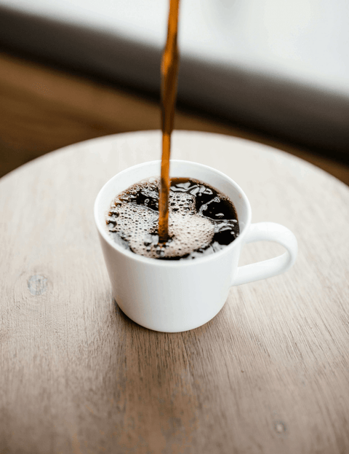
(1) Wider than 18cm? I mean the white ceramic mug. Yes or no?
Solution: No
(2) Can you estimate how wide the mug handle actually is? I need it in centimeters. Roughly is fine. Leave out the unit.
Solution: 3
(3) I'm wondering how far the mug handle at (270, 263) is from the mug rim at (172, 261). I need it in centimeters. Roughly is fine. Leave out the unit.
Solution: 7
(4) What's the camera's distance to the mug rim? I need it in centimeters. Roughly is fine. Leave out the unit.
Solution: 31
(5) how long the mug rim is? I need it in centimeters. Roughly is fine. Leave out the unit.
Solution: 8
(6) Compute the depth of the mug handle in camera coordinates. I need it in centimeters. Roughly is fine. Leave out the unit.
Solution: 35
